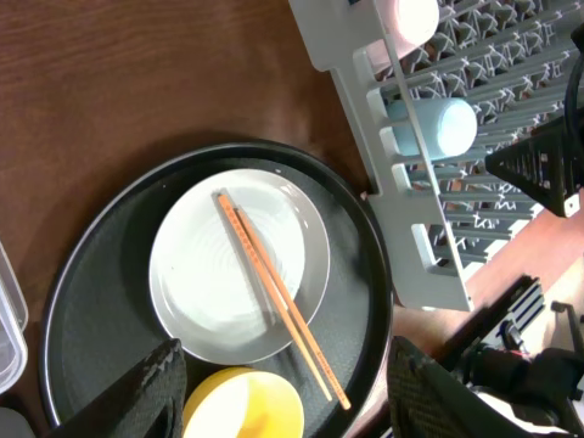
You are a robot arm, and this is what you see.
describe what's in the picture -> A wrist-camera view of a dark round tray on a brown wooden surface, holding a white plate, a pair of chopsticks and a yellow bowl, with a metal rack of cups and black gripper parts alongside.
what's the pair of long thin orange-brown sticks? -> chopsticks
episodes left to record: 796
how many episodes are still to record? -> 796 episodes
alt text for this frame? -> Tabletop with tableware and a rack
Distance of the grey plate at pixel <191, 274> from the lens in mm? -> 366
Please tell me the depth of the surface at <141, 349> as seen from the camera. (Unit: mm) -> 347
